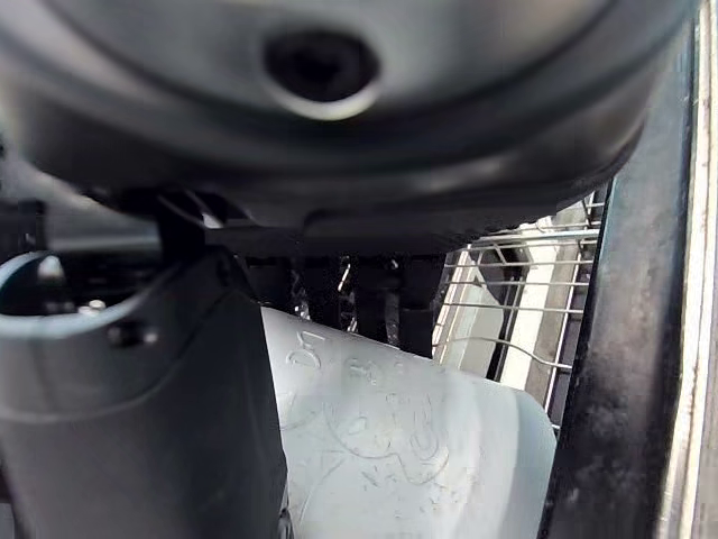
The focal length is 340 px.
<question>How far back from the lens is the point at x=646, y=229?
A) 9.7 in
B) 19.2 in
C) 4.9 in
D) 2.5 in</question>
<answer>C) 4.9 in</answer>
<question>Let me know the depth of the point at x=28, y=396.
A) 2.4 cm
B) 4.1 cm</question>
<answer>B) 4.1 cm</answer>
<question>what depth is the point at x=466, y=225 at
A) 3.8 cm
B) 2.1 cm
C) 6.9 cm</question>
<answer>C) 6.9 cm</answer>
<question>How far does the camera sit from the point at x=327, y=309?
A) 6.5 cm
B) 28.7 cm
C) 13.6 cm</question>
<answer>C) 13.6 cm</answer>
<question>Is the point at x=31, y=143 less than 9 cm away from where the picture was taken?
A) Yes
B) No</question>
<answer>A) Yes</answer>
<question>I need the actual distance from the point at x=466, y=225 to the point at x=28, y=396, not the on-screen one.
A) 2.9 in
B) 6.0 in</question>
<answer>A) 2.9 in</answer>
